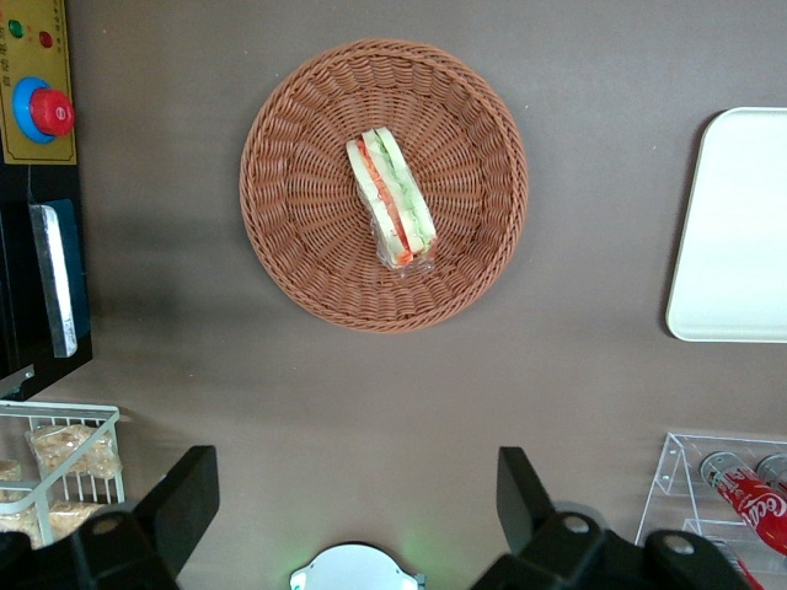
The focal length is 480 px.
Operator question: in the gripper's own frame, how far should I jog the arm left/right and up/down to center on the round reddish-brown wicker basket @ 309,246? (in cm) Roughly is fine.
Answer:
9 centimetres to the left; 5 centimetres up
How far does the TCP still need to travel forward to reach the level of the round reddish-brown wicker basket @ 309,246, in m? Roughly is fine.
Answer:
0.40 metres
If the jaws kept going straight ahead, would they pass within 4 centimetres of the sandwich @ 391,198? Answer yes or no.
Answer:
no
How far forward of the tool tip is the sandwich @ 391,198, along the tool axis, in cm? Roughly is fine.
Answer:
31 centimetres
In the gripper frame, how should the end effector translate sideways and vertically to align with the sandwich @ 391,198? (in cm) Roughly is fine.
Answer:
1 centimetre to the right; 10 centimetres up
